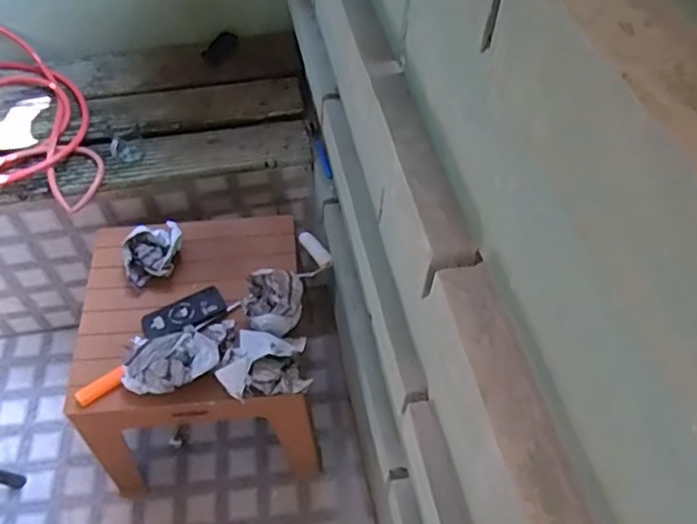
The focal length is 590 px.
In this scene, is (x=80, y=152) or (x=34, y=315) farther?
(x=34, y=315)

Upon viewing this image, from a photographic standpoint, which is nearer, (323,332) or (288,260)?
(288,260)

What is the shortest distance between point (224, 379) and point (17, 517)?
2.518 feet

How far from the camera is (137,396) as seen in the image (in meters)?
1.14

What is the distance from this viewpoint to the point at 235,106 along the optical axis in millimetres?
1515

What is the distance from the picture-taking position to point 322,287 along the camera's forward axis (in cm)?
180.8

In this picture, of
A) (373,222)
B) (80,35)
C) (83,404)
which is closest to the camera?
(373,222)

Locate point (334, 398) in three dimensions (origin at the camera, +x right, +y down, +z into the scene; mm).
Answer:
(-39, 370, 1610)

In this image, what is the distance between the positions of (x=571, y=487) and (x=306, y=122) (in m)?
1.17

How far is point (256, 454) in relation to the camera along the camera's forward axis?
1540 mm

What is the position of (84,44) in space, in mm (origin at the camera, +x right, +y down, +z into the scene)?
(-676, -556, 1519)

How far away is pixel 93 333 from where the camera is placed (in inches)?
47.54

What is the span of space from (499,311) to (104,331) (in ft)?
3.17

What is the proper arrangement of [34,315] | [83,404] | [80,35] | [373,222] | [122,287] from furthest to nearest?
[34,315] → [80,35] → [122,287] → [83,404] → [373,222]

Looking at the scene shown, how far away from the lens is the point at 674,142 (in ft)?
0.70

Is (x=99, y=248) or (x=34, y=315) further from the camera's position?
(x=34, y=315)

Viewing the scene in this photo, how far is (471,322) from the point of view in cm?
48.9

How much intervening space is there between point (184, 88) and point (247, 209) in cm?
34.8

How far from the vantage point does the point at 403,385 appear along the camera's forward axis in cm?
77.5

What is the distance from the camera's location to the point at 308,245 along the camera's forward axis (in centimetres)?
133.9

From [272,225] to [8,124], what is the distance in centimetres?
71.9

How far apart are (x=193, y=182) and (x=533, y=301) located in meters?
1.12

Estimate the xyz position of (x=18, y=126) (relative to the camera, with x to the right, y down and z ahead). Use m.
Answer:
(-0.812, -0.333, 1.463)
